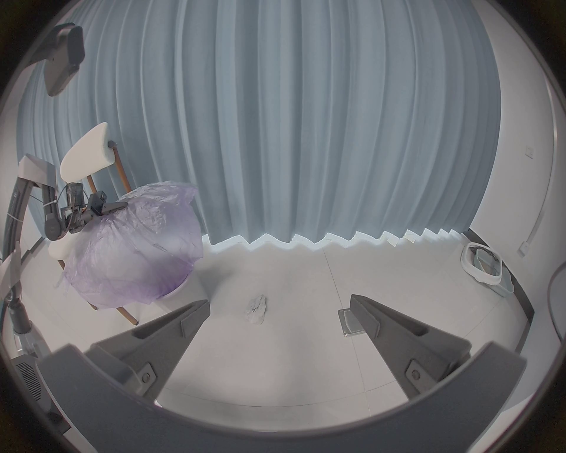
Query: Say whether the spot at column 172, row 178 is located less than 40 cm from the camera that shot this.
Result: No.
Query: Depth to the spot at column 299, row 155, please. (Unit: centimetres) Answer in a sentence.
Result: From the viewpoint of this photo, the spot at column 299, row 155 is 64.3 cm away.
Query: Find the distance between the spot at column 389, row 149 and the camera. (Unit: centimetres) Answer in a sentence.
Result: The distance from the camera to the spot at column 389, row 149 is 59.4 cm.
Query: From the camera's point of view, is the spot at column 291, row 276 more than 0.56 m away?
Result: Yes.
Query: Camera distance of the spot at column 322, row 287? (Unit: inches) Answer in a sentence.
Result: The depth of the spot at column 322, row 287 is 26.2 in.
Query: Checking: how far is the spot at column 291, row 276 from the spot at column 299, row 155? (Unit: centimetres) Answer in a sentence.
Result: From the spot at column 291, row 276 to the spot at column 299, row 155 it is 56.4 cm.
